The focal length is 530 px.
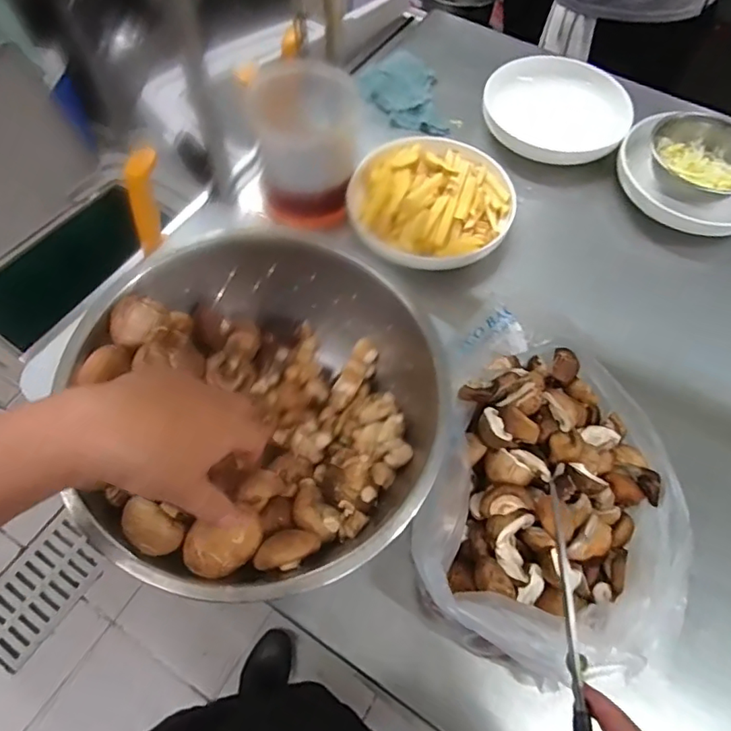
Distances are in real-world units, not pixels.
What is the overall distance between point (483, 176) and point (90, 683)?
1356 millimetres

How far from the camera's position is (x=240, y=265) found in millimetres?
530

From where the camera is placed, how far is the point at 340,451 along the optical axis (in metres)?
0.471

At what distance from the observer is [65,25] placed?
1859mm

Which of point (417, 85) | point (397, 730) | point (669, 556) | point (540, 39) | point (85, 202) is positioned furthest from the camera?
point (540, 39)

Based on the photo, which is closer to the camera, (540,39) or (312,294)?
(312,294)

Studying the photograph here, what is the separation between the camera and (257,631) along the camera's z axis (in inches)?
49.94

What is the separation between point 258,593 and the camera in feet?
1.256

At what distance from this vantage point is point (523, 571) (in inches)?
18.36

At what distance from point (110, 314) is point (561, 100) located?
29.35 inches

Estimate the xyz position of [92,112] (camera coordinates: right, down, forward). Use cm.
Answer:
(-109.6, -101.7, 212.3)

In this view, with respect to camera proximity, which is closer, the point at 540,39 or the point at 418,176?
the point at 418,176

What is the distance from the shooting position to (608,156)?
31.63 inches

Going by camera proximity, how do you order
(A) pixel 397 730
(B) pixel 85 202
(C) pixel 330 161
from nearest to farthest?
1. (C) pixel 330 161
2. (B) pixel 85 202
3. (A) pixel 397 730

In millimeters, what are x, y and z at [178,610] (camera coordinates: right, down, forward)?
(-457, 597, 1281)

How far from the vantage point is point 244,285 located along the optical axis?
21.57 inches

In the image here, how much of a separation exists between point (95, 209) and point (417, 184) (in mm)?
671

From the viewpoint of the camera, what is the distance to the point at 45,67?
1881mm

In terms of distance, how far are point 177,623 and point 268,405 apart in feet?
3.340

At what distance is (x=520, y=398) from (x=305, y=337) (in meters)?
0.235

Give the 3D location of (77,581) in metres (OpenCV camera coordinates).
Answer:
(-0.729, 0.545, 1.328)

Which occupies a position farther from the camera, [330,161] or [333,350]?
[330,161]

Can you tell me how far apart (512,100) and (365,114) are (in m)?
0.236
